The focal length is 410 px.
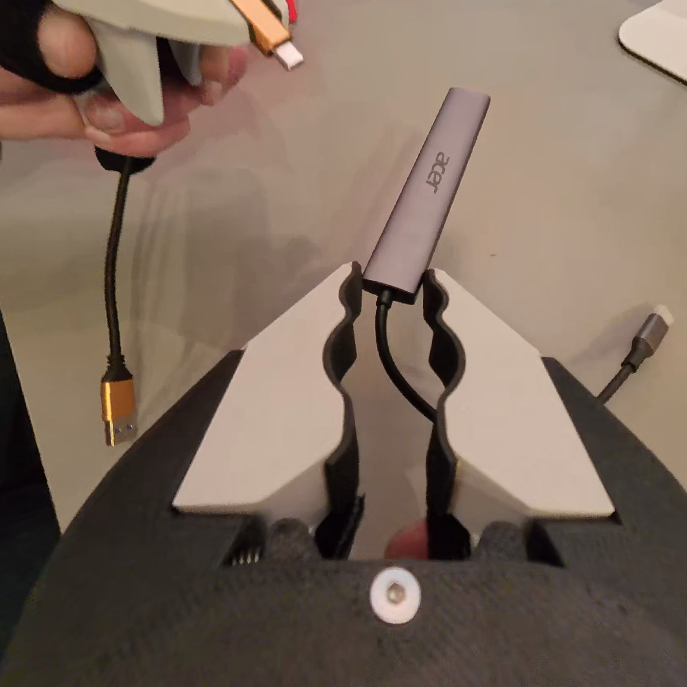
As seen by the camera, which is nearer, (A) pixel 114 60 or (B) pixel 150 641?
(B) pixel 150 641

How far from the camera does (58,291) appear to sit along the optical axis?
27.4 centimetres

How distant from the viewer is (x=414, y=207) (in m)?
0.16

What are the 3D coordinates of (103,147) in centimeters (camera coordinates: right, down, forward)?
(-11.1, -9.6, 20.6)

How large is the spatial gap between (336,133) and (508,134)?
120 mm

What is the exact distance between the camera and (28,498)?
11.90 inches

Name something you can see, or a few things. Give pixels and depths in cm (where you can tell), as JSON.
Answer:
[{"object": "braided black cable", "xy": [114, 267]}, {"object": "bench", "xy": [594, 150], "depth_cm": 23.6}, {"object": "hub", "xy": [429, 193], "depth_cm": 16.0}]

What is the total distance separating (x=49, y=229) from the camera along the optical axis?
29.9 cm

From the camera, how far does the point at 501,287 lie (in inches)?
8.37

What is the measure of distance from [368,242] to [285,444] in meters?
0.19

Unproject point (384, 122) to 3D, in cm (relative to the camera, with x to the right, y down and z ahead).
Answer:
(3.3, -16.1, 28.2)

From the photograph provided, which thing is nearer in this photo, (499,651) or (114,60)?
(499,651)

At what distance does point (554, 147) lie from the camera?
0.24 metres

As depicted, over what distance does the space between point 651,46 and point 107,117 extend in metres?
0.35

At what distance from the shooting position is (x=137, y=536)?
6.6 centimetres

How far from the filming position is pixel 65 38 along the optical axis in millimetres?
135
